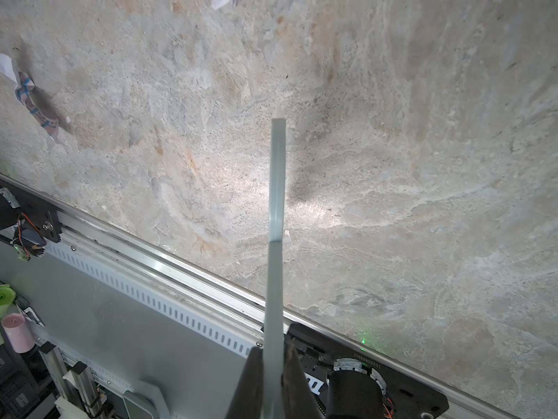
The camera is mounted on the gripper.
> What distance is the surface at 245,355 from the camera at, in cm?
35.6cm
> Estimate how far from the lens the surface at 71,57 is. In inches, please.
10.0in
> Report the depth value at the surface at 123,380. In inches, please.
21.6in
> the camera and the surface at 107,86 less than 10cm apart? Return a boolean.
false
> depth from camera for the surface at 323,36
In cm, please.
18.6cm
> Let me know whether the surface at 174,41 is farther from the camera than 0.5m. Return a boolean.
false
